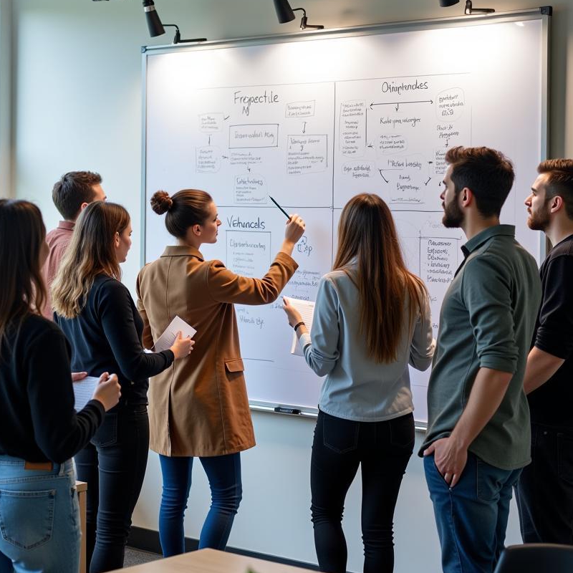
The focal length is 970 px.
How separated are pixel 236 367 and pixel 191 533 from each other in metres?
1.36

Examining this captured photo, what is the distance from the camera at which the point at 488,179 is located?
2.72 metres

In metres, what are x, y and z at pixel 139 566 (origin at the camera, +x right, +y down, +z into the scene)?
(-0.30, 0.58, 2.03)

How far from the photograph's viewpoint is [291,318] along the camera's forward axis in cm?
360

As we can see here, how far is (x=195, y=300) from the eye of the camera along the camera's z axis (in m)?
3.50

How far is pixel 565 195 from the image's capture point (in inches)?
129

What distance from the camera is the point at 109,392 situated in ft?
7.91

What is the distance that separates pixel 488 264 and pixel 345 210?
750mm

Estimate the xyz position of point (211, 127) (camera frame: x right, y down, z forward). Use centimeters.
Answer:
(-34, -73, 447)

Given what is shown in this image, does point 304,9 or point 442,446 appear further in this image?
point 304,9

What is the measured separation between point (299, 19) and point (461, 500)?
2.37 meters

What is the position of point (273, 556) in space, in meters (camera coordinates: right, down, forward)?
(-0.06, 1.20, 4.38)

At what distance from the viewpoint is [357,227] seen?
318cm

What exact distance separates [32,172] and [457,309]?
3.19m

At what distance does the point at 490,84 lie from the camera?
370 cm

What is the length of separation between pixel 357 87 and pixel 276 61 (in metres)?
0.44

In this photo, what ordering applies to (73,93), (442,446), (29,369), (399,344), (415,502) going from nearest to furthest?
(29,369) < (442,446) < (399,344) < (415,502) < (73,93)

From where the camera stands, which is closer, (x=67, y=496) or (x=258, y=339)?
(x=67, y=496)

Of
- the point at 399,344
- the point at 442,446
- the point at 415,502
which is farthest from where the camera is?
the point at 415,502

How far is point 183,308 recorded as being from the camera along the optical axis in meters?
3.51

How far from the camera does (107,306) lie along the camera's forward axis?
313cm

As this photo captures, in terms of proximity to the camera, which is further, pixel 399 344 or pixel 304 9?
pixel 304 9

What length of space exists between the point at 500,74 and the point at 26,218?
215 centimetres
